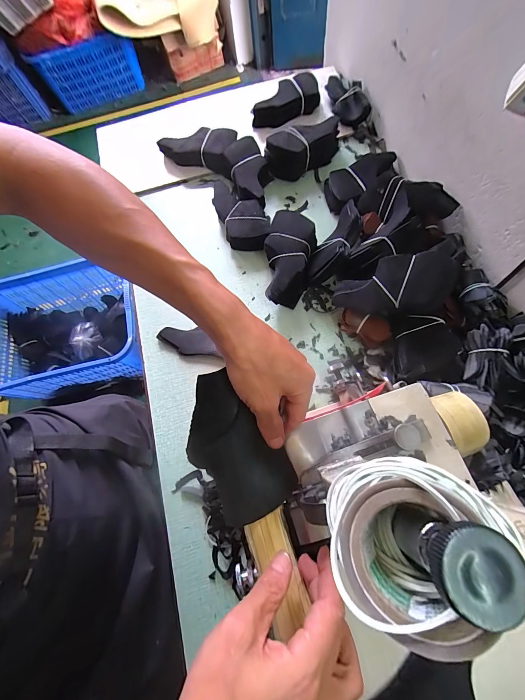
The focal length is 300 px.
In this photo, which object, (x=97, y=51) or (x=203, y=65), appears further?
(x=203, y=65)

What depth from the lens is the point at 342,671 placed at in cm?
20.8

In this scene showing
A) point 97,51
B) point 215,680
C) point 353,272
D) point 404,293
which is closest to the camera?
point 215,680

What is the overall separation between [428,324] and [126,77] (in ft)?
7.159

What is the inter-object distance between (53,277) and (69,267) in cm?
7.7

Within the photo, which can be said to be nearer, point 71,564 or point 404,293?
point 71,564

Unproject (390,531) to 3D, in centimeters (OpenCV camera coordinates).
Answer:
(5.0, 7.1, 11.7)

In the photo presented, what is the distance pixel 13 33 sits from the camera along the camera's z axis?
1.371m

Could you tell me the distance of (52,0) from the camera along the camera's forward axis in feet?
4.180

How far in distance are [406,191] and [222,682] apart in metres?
0.605

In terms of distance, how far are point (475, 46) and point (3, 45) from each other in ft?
6.794

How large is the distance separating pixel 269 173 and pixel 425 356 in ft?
1.489

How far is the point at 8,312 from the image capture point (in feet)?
3.996

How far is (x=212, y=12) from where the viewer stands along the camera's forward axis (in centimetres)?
164.9

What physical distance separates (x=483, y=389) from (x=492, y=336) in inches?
2.85

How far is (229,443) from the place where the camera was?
0.275 meters

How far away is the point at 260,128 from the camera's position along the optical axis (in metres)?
0.644

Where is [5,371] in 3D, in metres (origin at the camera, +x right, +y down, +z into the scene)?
(-1.021, 0.086, 1.184)

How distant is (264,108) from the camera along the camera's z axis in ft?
2.028

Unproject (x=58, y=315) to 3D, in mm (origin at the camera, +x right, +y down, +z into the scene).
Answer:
(-914, -153, 1338)

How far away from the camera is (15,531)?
0.924 ft

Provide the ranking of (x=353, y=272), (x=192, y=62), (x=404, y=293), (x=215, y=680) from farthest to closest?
(x=192, y=62)
(x=353, y=272)
(x=404, y=293)
(x=215, y=680)

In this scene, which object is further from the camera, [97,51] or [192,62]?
[192,62]
